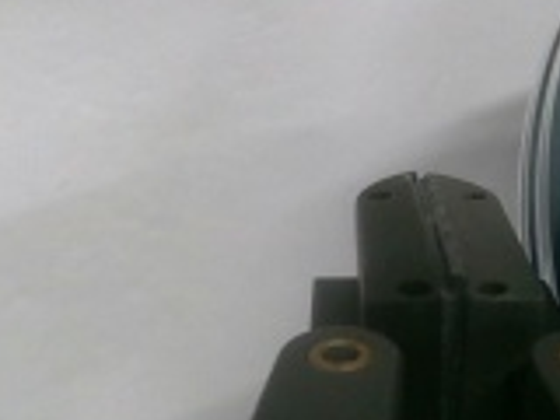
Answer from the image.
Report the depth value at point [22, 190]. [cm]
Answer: 14.6 centimeters from the camera.
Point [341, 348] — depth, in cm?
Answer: It's 7.6 centimeters away.
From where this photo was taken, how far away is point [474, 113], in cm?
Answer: It's roughly 16.4 centimeters from the lens.
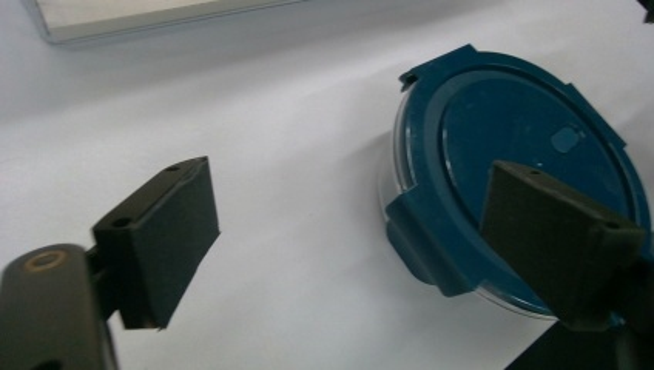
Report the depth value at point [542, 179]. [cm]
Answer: 8.4 centimeters from the camera.
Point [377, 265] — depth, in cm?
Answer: It's 20.0 centimeters away.
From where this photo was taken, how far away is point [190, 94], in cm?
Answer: It's roughly 21.1 centimeters from the lens.
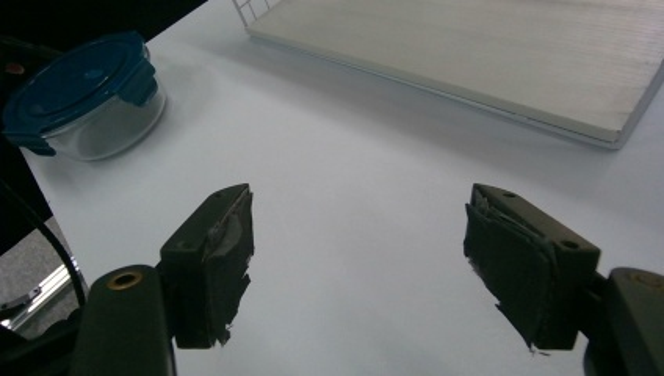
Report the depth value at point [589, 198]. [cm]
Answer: 20.0 centimeters from the camera.
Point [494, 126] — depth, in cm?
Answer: It's 24.8 centimeters away.
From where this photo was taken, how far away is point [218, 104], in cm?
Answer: It's roughly 36.1 centimeters from the lens.
